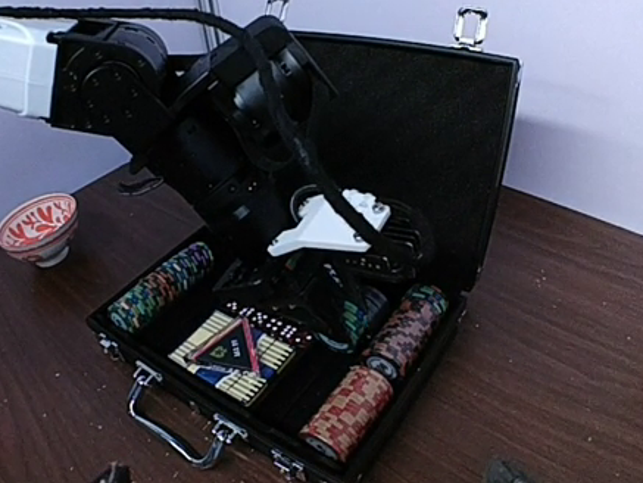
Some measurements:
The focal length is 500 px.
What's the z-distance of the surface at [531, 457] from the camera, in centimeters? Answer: 33.0 cm
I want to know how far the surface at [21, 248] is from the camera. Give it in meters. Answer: 0.509 m
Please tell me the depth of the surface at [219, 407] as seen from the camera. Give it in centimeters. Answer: 36.2 cm
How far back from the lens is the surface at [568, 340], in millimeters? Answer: 412 mm
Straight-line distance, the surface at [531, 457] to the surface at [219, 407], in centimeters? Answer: 24.0 cm
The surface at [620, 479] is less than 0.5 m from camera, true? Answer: yes
